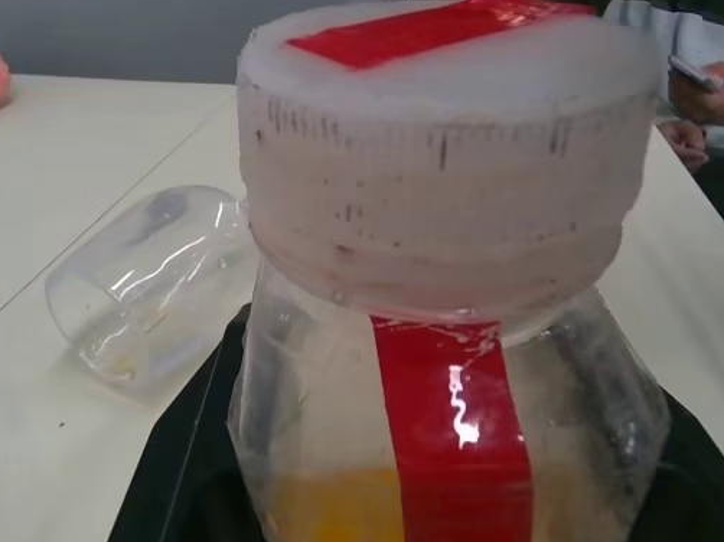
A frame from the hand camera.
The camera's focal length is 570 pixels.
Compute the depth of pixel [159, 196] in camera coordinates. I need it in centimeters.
26.6

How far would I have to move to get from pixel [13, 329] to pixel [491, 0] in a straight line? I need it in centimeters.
28.5

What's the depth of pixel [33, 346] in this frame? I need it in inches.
10.4

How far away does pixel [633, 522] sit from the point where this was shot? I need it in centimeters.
6.4

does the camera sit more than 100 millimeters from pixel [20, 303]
Yep.

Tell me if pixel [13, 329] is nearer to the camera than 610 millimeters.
Yep.

